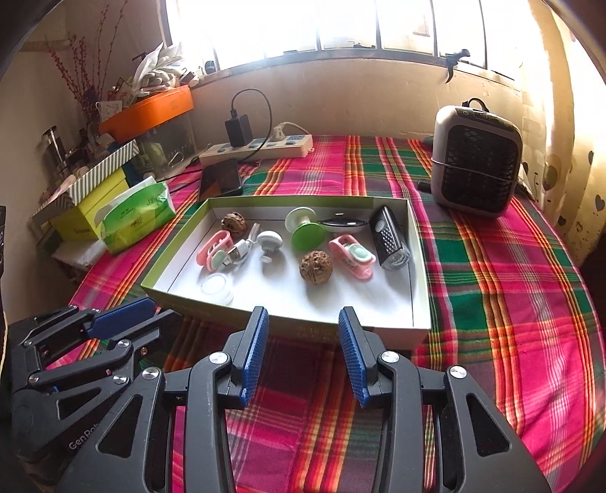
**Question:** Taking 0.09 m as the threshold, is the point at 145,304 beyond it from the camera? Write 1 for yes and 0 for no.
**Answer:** 1

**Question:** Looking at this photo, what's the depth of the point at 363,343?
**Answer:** roughly 0.088 m

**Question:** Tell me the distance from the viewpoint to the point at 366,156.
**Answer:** roughly 0.397 m

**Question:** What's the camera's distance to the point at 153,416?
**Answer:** roughly 0.046 m

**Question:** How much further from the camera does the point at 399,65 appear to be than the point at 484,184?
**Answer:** roughly 0.157 m

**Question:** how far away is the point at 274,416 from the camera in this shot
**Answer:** roughly 0.130 m

